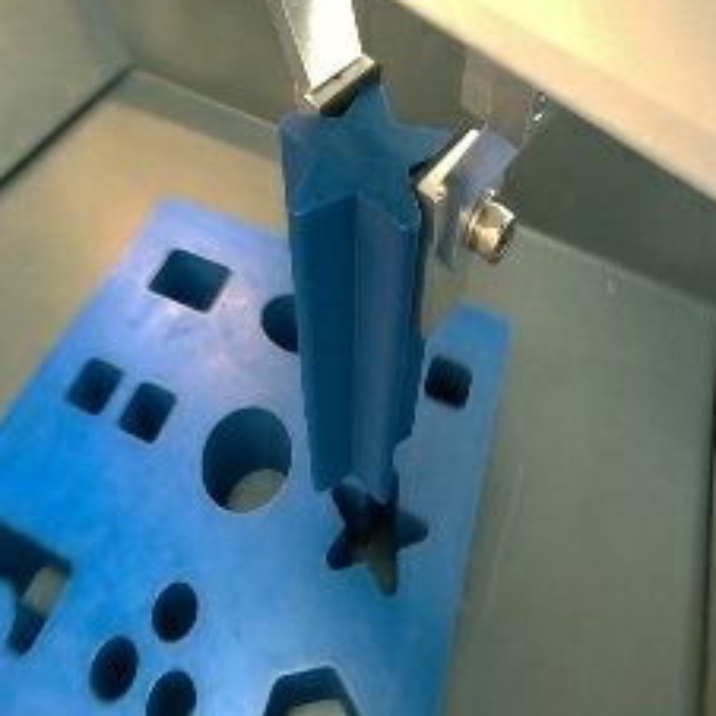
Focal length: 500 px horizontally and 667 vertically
**Question:** depth from camera for the wide blue block at (125, 467)
[A] 0.232 meters
[B] 0.140 meters
**Answer:** A

**Question:** Say how far the point at (245, 125) is from the wide blue block at (125, 467).
[A] 0.150 meters
[B] 0.292 meters
**Answer:** B

**Question:** From this vantage point, how far off is the point at (571, 454)?
[A] 0.294 meters
[B] 0.641 meters
**Answer:** A

**Question:** At what distance from the camera does the point at (600, 20) appear?
[A] 0.036 meters
[B] 0.067 meters
**Answer:** B

